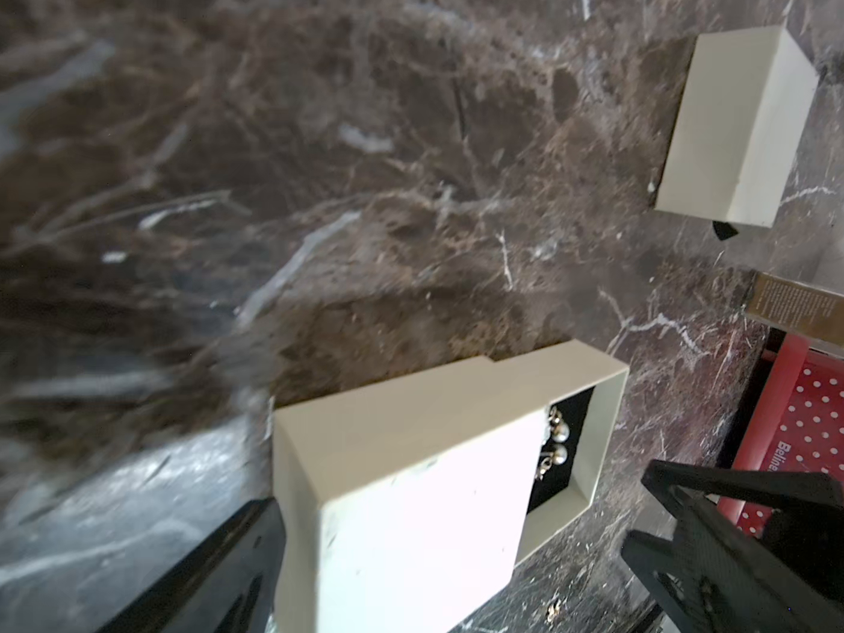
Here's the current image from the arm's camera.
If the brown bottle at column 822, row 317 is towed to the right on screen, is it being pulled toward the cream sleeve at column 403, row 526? no
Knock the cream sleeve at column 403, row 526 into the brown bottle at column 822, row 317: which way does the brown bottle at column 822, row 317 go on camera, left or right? right
